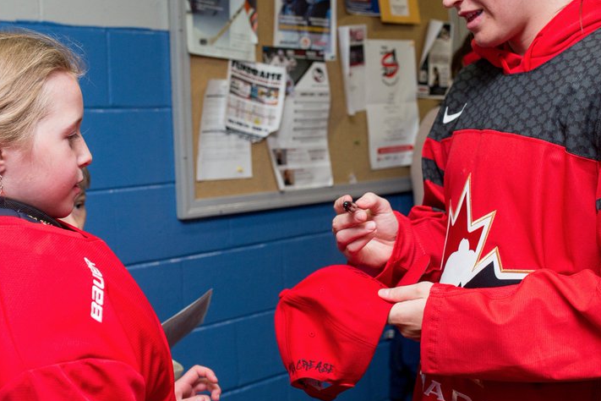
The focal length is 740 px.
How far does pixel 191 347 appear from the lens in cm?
213

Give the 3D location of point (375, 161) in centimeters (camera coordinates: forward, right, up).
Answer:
(257, 26, 14)

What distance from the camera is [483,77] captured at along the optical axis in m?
1.34

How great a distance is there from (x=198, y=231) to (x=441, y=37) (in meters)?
1.26

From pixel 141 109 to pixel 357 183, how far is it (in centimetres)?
84

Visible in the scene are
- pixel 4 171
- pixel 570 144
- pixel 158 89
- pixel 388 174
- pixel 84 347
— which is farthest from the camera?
pixel 388 174

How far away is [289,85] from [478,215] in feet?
3.94

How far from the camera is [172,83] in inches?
79.6

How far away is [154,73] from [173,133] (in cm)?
17

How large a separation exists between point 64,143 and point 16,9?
38.4 inches

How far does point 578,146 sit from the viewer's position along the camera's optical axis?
1055 mm

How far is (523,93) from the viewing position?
1.16 meters

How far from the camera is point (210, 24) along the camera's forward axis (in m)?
2.07

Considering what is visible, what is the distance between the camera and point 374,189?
8.41 ft

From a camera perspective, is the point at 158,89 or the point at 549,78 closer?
the point at 549,78

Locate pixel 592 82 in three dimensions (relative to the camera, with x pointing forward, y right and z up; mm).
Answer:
(1045, 418, 168)

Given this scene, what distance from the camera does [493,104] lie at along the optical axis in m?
1.22

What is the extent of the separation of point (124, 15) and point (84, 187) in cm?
53

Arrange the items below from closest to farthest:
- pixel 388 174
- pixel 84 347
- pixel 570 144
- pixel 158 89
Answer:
pixel 84 347, pixel 570 144, pixel 158 89, pixel 388 174

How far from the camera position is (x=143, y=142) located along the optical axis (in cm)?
198

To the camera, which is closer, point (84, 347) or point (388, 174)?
point (84, 347)

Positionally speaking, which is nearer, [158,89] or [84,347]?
[84,347]

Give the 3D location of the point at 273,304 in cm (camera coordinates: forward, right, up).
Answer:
(232, -8, -32)
